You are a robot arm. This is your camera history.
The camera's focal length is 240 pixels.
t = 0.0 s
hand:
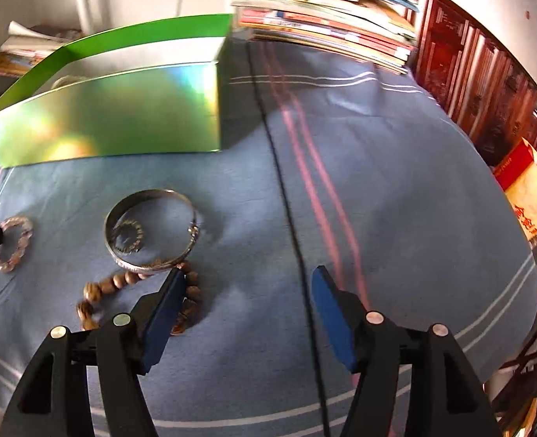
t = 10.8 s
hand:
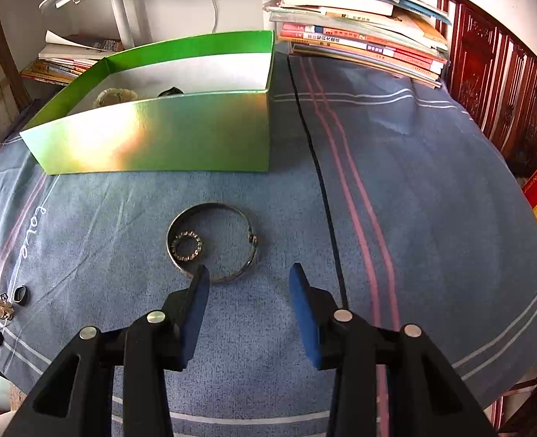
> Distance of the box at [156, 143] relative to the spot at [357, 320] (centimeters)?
17.9
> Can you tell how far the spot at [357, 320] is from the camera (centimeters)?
7.7
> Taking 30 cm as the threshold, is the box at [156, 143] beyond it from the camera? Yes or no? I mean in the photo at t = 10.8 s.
No
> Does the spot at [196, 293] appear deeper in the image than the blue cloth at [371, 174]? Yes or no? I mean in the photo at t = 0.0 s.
No
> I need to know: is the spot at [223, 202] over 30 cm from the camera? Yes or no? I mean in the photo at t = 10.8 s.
No
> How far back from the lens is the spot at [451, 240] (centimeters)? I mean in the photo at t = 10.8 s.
15.7
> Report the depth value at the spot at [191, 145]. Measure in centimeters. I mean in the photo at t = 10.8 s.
17.1
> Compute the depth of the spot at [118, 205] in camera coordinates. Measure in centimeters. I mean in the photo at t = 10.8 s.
17.9
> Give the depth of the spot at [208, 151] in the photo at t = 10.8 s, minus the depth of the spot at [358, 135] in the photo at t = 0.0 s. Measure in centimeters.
-3.3
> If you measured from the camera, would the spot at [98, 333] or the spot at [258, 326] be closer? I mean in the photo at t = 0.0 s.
spot at [98, 333]
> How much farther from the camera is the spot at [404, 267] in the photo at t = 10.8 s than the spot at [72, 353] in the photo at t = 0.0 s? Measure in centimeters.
9.6
